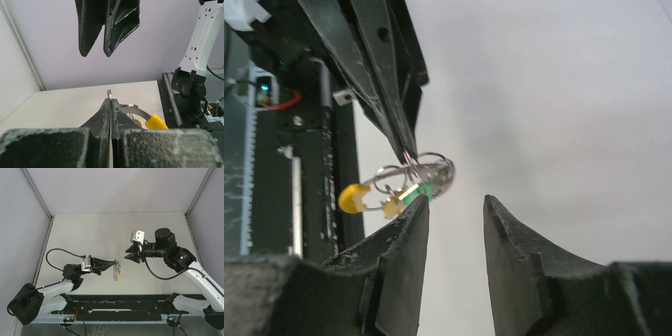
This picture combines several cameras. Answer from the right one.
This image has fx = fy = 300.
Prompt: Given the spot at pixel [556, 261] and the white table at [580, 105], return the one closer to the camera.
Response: The spot at pixel [556, 261]

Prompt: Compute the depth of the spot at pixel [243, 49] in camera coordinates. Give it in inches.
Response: About 21.6 inches

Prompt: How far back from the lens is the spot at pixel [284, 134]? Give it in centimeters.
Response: About 49.2 centimeters

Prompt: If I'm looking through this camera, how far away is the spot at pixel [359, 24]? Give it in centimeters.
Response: About 19.1 centimeters

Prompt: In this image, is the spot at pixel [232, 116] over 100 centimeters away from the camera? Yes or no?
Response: No

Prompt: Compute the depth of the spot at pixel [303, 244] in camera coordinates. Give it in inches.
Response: About 17.2 inches

